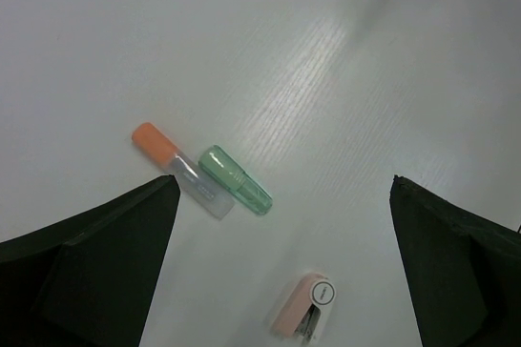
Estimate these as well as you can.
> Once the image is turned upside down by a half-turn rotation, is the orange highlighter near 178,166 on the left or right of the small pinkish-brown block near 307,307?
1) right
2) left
1
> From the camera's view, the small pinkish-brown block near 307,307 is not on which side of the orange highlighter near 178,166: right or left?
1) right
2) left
2
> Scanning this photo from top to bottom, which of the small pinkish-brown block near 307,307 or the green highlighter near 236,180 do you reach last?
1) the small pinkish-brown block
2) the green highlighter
1
